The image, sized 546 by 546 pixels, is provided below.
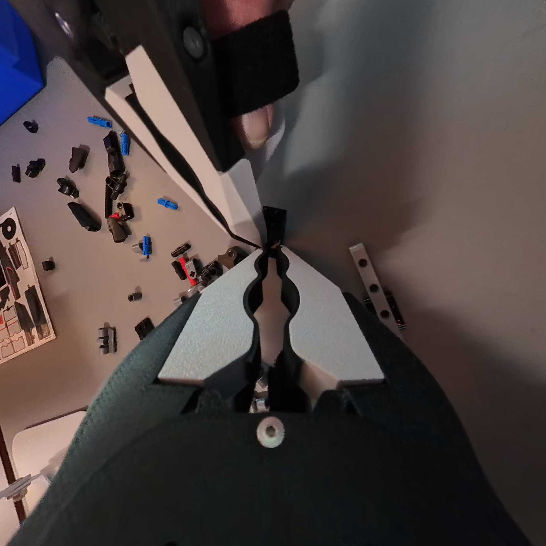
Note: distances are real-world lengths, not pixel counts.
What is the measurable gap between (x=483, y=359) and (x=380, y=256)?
3.03 inches

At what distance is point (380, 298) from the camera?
134mm

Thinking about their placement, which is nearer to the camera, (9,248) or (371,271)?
(371,271)

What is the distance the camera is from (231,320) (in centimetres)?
8.2

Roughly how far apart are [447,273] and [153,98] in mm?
159

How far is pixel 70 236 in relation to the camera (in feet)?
0.733

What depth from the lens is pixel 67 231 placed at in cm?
22.4

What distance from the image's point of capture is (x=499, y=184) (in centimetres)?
11.9

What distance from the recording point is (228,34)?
0.070 m

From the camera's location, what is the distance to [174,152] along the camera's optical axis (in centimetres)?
11.1

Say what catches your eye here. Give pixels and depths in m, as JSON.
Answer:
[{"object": "grey beam", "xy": [372, 287], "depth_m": 0.139}, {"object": "grey table", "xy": [88, 295], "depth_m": 0.221}]

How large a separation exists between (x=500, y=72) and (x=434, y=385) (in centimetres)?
16.0

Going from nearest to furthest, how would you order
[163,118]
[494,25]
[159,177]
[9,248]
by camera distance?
1. [163,118]
2. [494,25]
3. [159,177]
4. [9,248]

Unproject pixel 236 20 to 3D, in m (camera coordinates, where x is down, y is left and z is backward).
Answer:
(-0.077, 0.011, -0.070)

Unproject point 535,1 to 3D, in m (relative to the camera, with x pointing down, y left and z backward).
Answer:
(-0.131, -0.126, -0.110)

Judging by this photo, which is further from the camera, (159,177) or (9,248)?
(9,248)

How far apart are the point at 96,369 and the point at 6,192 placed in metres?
0.219

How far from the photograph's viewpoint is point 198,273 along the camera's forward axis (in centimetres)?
17.4
